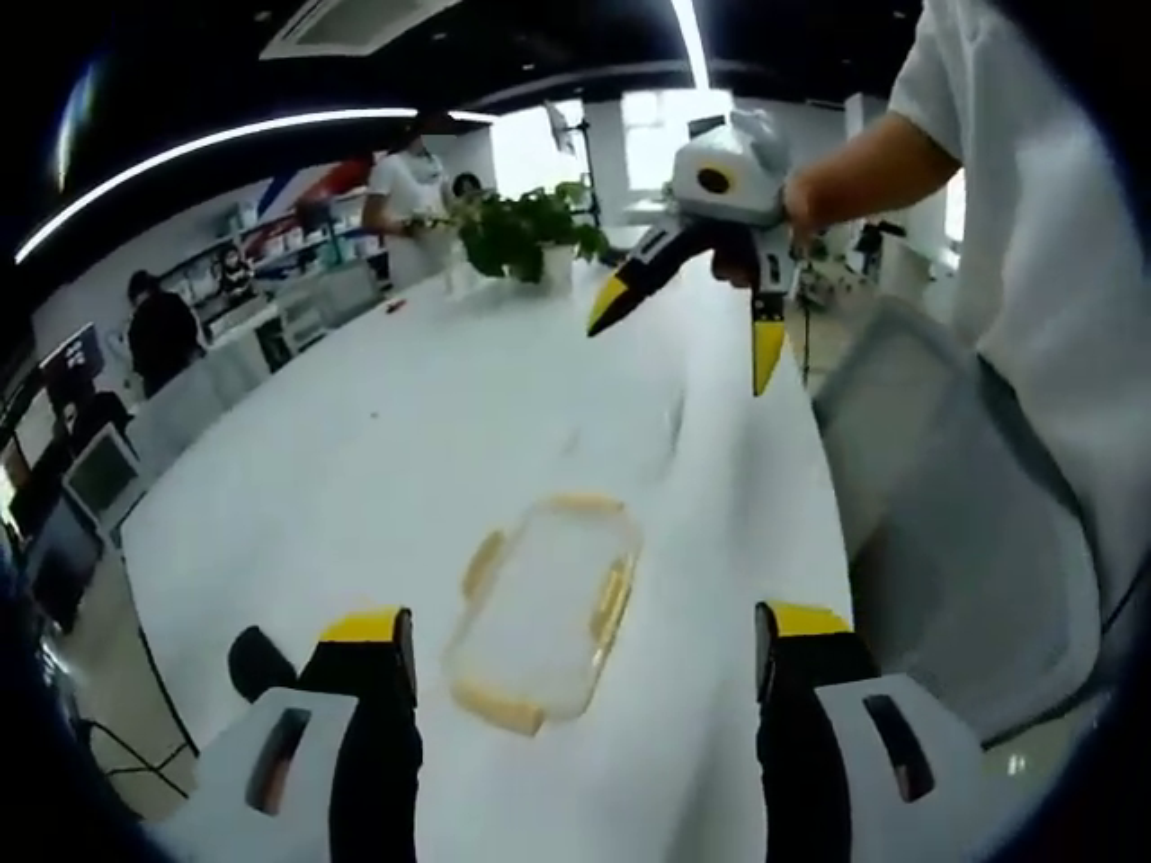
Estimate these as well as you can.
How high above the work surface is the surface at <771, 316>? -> 0.167 metres
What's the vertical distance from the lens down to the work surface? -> 0.255 metres
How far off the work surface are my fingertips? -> 0.140 metres
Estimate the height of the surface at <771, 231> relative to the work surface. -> 0.221 metres
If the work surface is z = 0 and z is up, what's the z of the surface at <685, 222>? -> 0.221 metres
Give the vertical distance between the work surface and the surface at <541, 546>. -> 0.000 metres
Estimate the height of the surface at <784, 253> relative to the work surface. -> 0.206 metres
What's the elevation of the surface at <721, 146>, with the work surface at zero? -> 0.282 metres
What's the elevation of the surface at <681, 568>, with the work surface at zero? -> 0.000 metres
